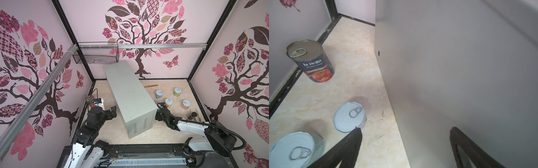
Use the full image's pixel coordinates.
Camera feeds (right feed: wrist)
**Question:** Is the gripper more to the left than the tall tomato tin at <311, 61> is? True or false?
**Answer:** False.

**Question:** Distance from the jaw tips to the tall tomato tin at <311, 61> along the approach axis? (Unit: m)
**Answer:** Around 0.184 metres.

